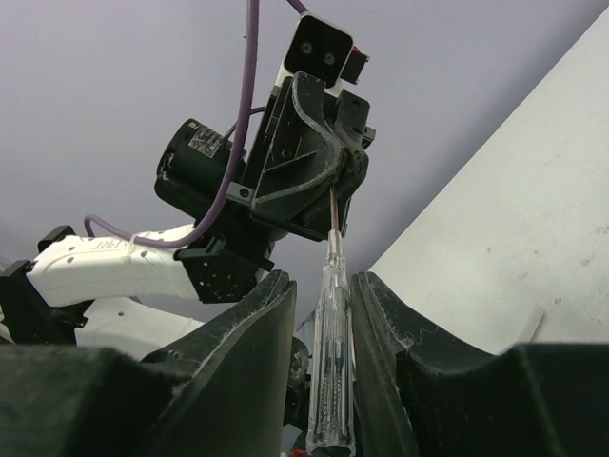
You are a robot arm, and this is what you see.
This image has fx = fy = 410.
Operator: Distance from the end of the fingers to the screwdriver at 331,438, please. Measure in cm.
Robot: The gap is 5.9 centimeters.
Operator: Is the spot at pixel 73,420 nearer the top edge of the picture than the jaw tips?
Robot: No.
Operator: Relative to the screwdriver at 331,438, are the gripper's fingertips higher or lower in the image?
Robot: In the image, the gripper's fingertips appear higher than the screwdriver at 331,438.
